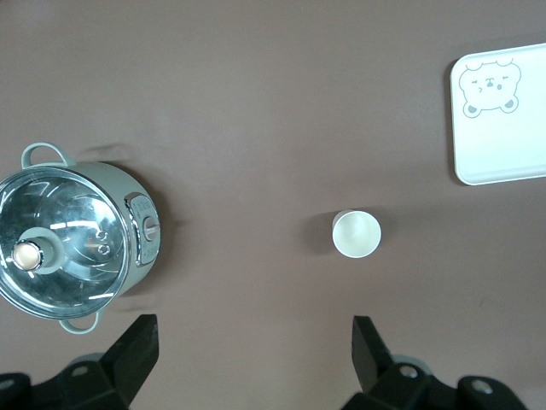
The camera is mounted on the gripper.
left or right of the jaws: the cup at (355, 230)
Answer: Right.
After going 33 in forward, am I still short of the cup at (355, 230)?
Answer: No.
